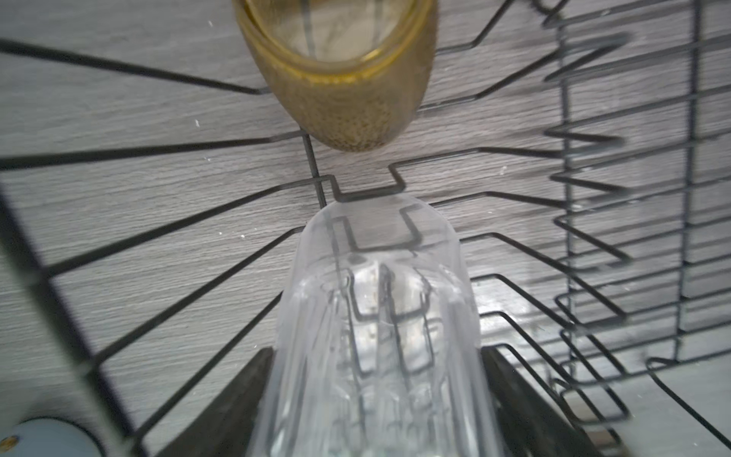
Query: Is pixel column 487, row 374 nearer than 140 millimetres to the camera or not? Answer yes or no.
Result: yes
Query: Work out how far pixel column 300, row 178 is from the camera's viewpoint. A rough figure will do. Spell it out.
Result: one hundred seventy-one millimetres
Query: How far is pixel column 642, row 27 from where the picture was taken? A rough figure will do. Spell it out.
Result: one hundred fifty-seven millimetres
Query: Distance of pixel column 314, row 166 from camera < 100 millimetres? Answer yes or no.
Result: no
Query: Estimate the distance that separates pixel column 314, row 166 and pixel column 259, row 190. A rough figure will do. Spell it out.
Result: forty-one millimetres
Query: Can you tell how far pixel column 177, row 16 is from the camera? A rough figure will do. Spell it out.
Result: one hundred forty-nine millimetres
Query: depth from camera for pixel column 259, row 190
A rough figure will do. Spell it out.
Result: one hundred seventy-two millimetres
